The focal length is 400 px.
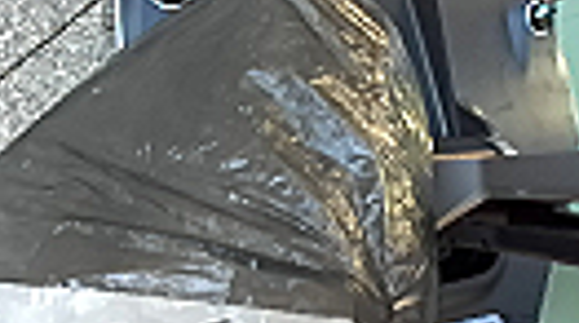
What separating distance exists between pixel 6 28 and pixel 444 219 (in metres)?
0.704

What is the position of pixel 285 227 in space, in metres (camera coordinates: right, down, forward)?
(-0.002, 0.025, 0.153)

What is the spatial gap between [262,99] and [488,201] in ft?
0.729

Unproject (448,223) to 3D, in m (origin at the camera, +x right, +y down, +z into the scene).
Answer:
(0.136, 0.053, 0.343)

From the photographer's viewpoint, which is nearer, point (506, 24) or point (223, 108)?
point (223, 108)

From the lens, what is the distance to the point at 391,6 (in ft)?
1.946

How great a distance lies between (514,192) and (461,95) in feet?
1.011

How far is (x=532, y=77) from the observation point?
0.603 meters

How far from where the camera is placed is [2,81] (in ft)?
2.071

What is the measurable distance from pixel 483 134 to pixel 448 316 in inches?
9.60

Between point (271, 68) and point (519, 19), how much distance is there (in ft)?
1.859

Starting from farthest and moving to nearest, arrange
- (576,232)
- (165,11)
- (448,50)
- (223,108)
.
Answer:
1. (448,50)
2. (165,11)
3. (576,232)
4. (223,108)

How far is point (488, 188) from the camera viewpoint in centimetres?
29.8

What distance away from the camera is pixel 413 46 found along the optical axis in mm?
584

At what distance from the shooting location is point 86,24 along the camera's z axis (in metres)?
0.671

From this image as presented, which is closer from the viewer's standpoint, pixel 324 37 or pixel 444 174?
pixel 324 37

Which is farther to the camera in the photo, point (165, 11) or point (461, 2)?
point (461, 2)

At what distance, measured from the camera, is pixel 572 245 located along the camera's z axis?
265 mm

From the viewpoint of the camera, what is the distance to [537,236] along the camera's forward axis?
11.30 inches

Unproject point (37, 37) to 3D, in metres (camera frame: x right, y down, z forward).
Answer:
(-0.411, -0.202, 0.649)

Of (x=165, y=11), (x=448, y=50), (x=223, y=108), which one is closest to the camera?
(x=223, y=108)

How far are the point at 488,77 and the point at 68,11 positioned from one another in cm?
67.2

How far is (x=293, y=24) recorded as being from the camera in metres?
0.218
